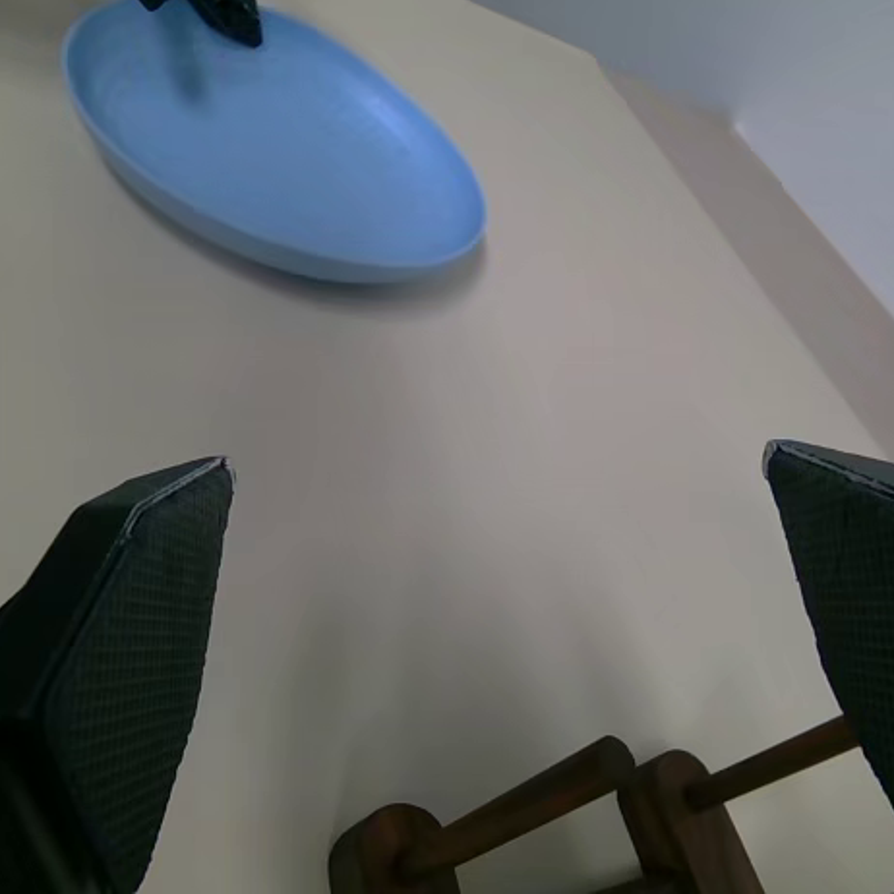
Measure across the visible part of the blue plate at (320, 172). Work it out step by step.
Physical span ≈ 18.2 cm
Opposite edges: (80, 22), (459, 259)
Span in pixels = sqrt((459 - 80)^2 + (259 - 22)^2) = 447 px
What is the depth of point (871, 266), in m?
0.69
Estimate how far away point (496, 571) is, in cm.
26.2
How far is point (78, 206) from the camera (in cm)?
26.7
